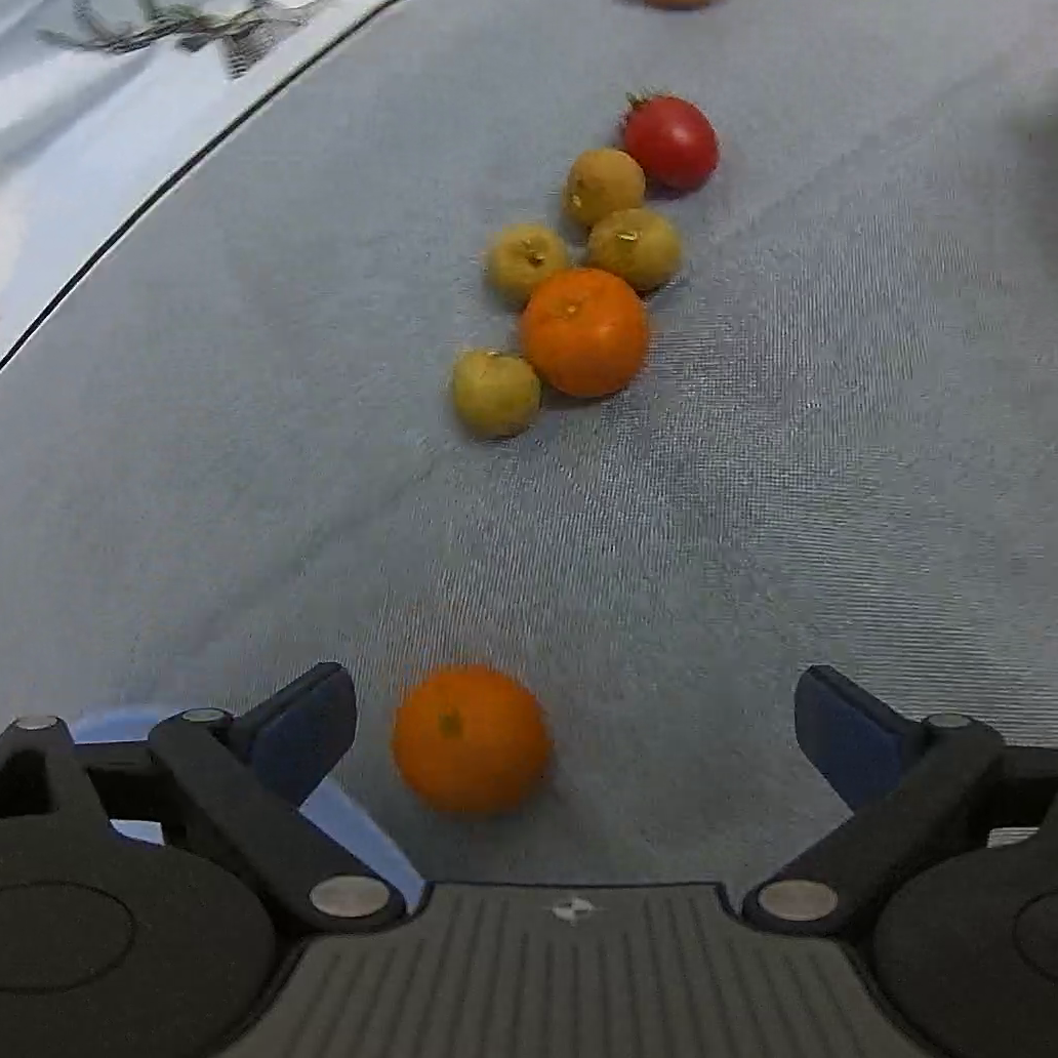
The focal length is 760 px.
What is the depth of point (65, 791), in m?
0.07
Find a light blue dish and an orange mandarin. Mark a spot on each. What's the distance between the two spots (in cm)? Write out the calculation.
Light blue dish: at (353, 814), depth ≈ 16.6 cm
Orange mandarin: at (472, 737), depth ≈ 16.6 cm
Difference across the image ≈ 3.7 cm
Depth difference = 16.6 − 16.6 = 0.0 cm
Distance = √(difference across the image² + depth difference²) = √(3.7² + 0.0²) = 3.7 cm
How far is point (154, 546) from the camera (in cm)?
23.3
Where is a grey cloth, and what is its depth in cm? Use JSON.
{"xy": [908, 419], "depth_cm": 19.8}
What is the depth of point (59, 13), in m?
0.27
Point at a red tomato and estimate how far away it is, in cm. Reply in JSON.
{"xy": [672, 139], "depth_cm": 22.5}
